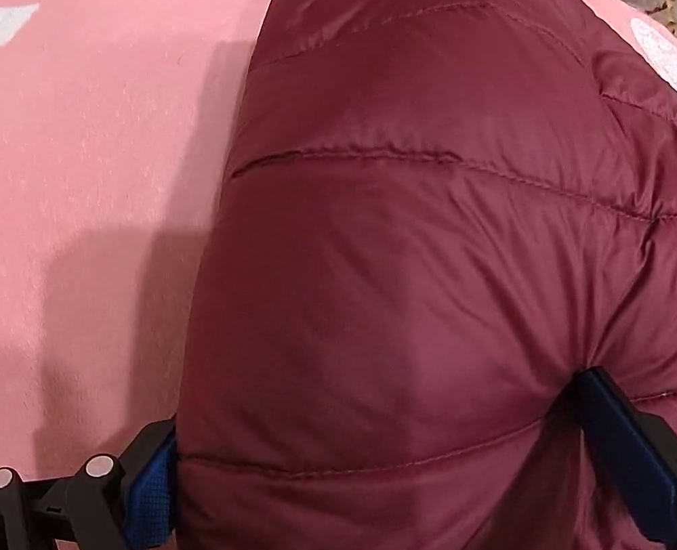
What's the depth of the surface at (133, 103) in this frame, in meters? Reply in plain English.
The surface at (133, 103) has a depth from the camera of 0.16 meters.
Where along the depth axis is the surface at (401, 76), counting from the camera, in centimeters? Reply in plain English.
Seen from the camera, the surface at (401, 76) lies at a depth of 9 centimeters.
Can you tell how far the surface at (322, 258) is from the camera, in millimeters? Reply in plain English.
Seen from the camera, the surface at (322, 258) lies at a depth of 82 millimeters.
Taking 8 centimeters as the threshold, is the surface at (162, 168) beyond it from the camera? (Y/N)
Y
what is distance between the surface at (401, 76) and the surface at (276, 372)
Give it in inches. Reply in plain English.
The actual distance between the surface at (401, 76) and the surface at (276, 372) is close to 3 inches.
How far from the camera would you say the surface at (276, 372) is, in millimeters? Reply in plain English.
From the viewpoint of this photo, the surface at (276, 372) is 79 millimeters away.
